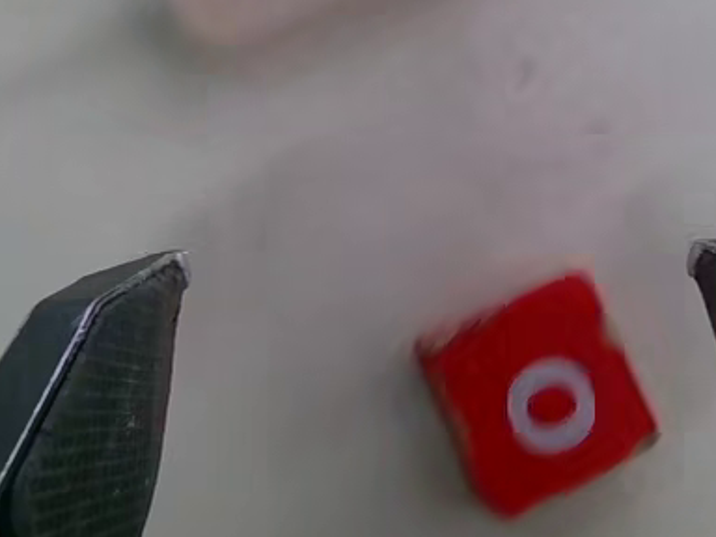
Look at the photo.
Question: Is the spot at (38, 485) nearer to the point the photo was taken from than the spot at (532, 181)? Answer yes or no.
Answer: Yes

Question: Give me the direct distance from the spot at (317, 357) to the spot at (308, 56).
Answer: Around 5.3 centimetres

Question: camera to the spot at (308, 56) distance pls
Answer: Around 13.0 centimetres

